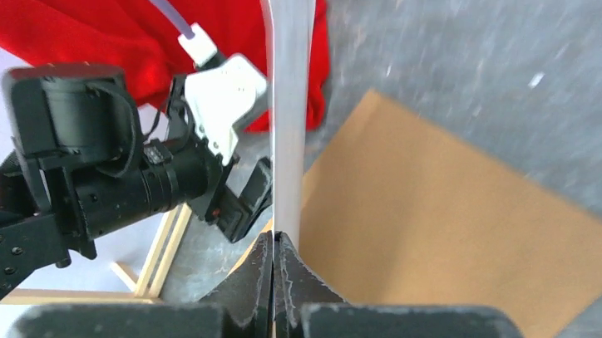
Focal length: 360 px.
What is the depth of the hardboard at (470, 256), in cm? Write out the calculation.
Real size ≈ 30.5 cm
Edges: (311, 168), (575, 315)
Size in pixels = √((575 - 311)² + (315 - 168)²) = 302 px
Depth = focal length × real size / size in pixels = 360 × 30.5 / 302 = 36.4 cm
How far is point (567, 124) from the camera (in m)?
0.320
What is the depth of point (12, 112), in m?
0.204
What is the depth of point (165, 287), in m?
0.610
